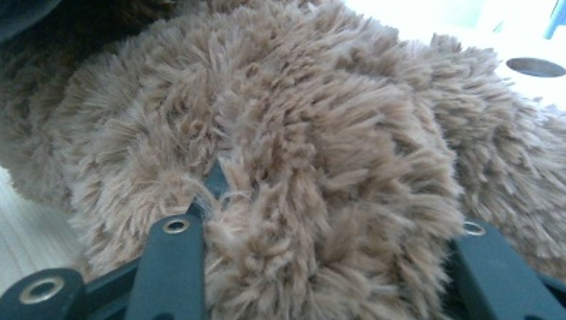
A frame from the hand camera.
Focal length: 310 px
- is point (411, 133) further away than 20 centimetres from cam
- no
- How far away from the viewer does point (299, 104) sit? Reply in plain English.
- Point (299, 104) appears at a camera distance of 7.4 centimetres.
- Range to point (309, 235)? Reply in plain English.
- From the viewpoint of this photo, point (309, 235) is 6.7 centimetres away.
